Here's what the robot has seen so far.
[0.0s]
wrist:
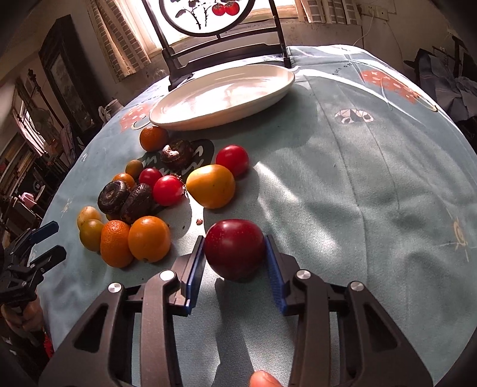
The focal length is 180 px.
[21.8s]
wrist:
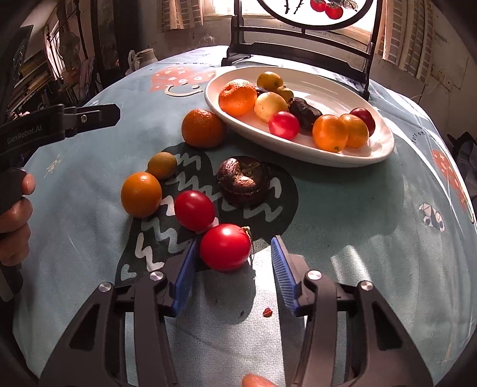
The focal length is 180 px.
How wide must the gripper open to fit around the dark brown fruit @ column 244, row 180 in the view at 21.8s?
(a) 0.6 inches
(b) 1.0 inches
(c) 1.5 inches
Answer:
c
